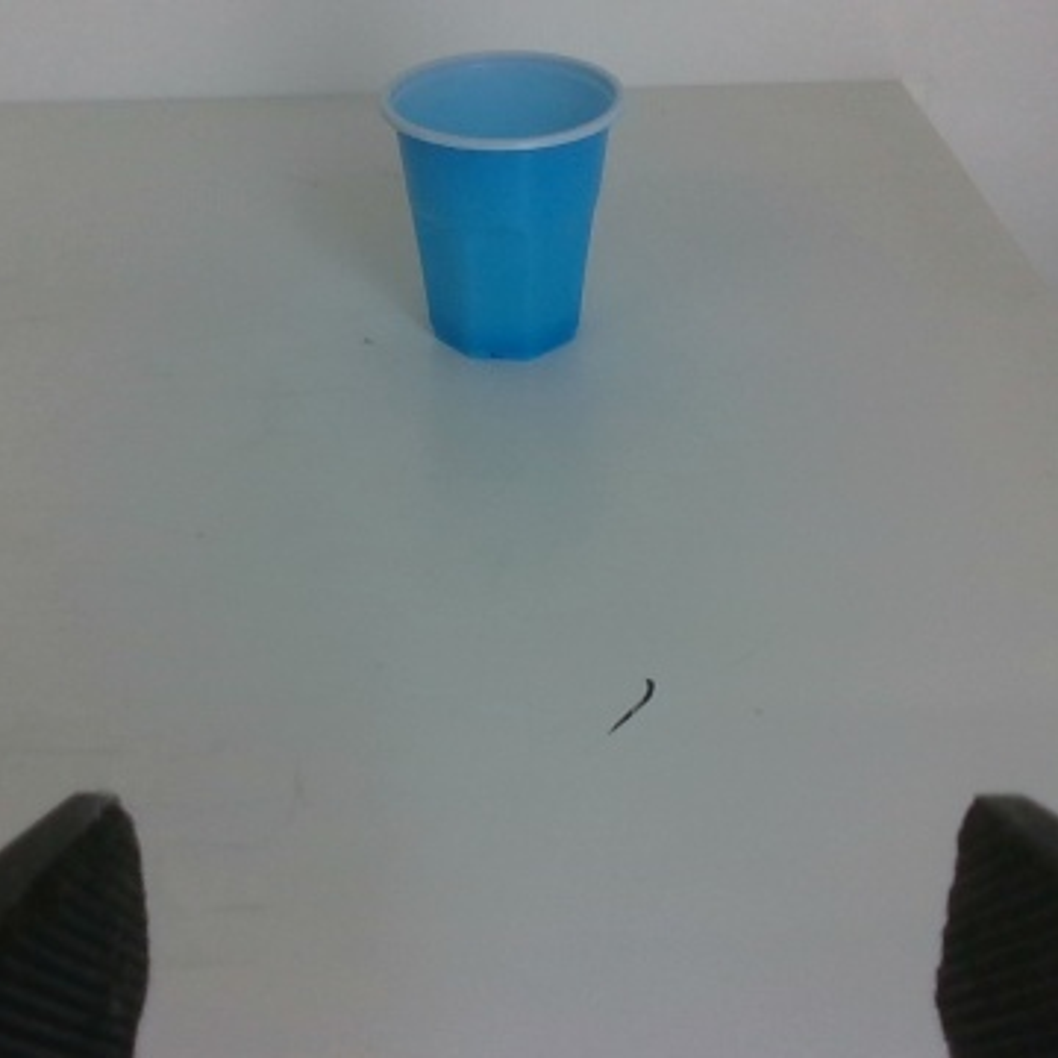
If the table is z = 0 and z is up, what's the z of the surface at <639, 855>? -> It's 0.0 inches up.
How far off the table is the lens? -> It's 8.6 inches up.
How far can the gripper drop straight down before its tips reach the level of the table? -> I'd estimate 4.7 inches.
